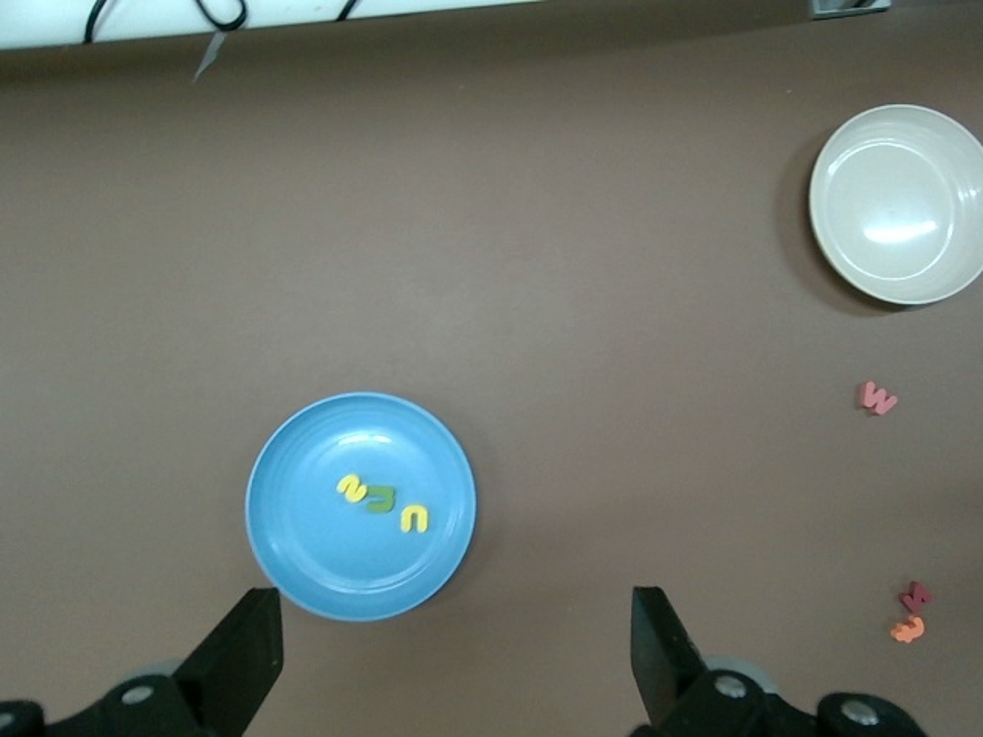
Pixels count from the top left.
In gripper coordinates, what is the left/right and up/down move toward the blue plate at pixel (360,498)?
left 11.2 centimetres, down 8.0 centimetres
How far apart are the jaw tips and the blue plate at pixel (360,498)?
about 38.7 centimetres
